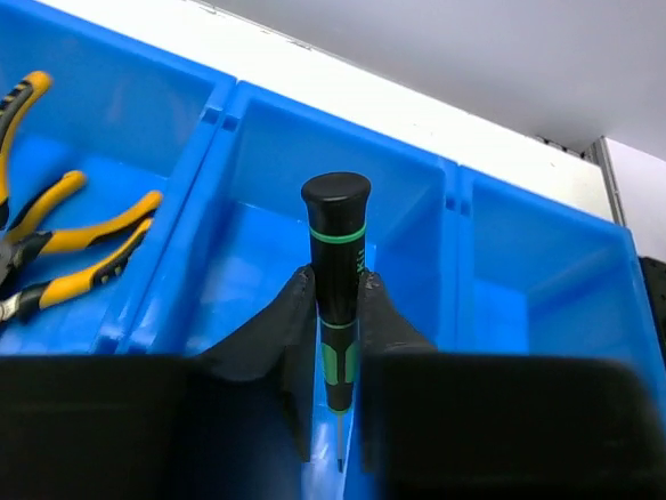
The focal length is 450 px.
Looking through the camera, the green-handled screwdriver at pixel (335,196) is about 0.12 m away.
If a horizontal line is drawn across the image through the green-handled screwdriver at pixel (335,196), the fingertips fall below it.
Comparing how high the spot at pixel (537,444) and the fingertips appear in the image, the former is lower.
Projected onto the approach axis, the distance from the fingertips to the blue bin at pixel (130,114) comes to 0.16 m.
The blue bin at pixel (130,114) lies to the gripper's left.
